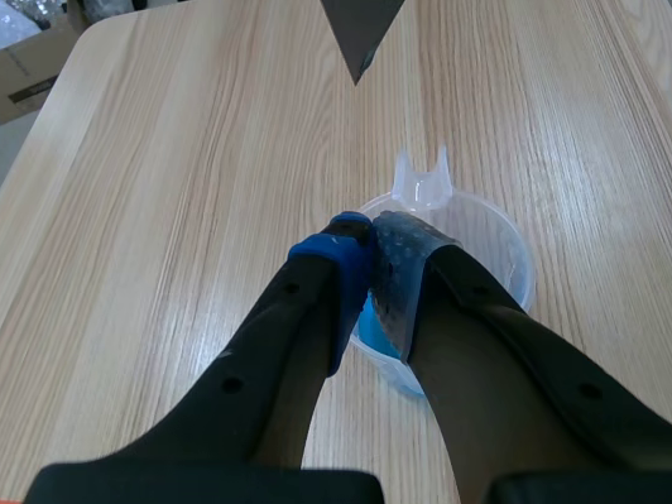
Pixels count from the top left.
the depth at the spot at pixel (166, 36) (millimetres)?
approximately 554 millimetres
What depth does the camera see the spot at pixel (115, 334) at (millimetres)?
approximately 350 millimetres
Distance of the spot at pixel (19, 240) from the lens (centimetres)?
approximately 42.5 centimetres
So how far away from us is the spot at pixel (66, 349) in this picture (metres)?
approximately 0.353 metres
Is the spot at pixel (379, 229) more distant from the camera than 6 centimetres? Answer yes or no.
yes
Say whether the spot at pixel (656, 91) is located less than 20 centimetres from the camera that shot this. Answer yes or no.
no
